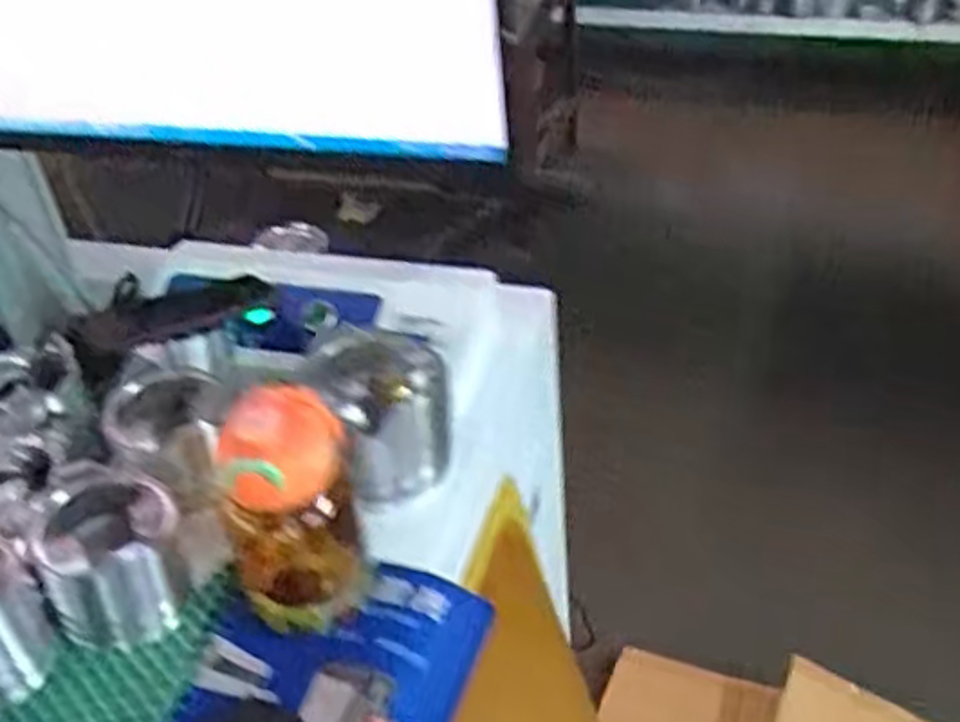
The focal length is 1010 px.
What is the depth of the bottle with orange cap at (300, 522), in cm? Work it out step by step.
Endpoints: (268, 382), (310, 630)
True span ≈ 16.1 cm
Apparent span = √((310 - 268)² + (630 - 382)²) = 252 px
Depth = focal length × true span / apparent span = 1010 × 16.1 / 252 = 64.5 cm
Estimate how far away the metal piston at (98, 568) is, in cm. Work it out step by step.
Endpoints: (98, 466), (98, 647)
True span ≈ 12.0 cm
Apparent span = 647 - 466 = 181 px
Depth = focal length × true span / apparent span = 1010 × 12.0 / 181 = 67.0 cm
